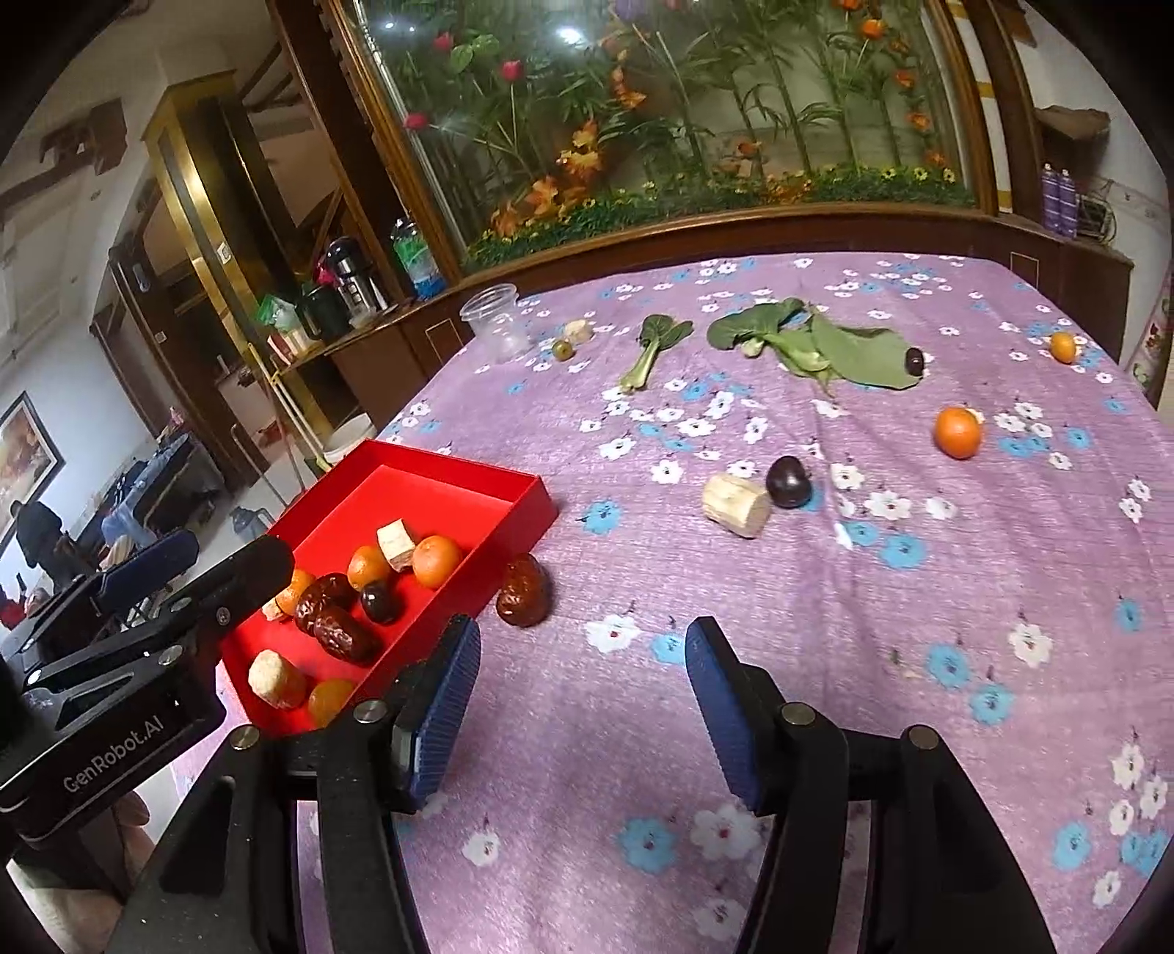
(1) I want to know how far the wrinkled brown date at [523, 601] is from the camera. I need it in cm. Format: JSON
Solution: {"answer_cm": 22.5}
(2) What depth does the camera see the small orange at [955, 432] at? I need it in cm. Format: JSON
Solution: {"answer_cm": 20.1}
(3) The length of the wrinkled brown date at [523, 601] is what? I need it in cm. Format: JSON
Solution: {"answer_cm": 3.9}
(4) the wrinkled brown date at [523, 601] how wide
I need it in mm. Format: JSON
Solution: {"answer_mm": 26}
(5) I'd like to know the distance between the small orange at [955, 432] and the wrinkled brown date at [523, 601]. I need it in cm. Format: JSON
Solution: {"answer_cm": 27.6}
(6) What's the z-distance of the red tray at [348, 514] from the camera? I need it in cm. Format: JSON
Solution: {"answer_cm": 37.6}
